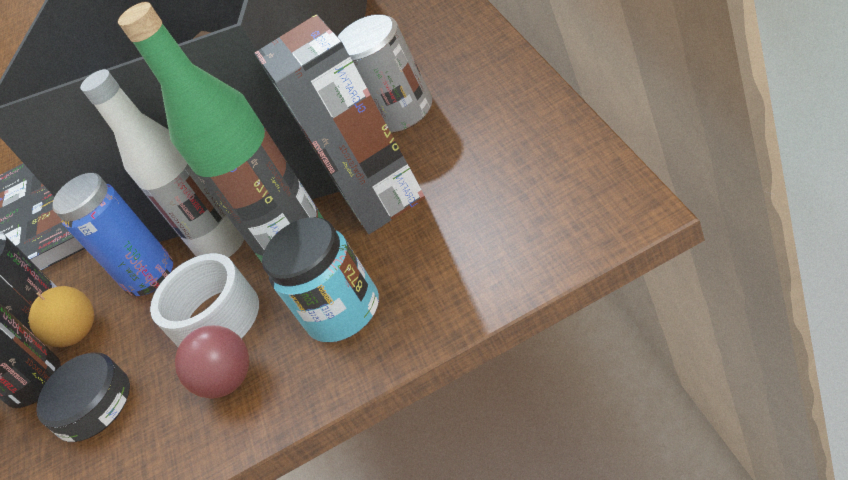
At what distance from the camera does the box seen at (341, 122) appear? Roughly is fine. 87 centimeters
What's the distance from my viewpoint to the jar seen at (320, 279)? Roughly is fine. 81 centimeters
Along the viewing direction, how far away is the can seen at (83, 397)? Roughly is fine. 89 centimeters
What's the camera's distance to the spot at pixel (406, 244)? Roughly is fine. 92 centimeters
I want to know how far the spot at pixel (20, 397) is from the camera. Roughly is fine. 95 centimeters
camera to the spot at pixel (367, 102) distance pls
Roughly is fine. 87 centimeters
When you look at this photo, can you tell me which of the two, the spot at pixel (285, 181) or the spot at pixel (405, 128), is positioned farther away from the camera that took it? The spot at pixel (405, 128)
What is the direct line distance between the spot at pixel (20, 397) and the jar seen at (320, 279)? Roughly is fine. 37 centimeters
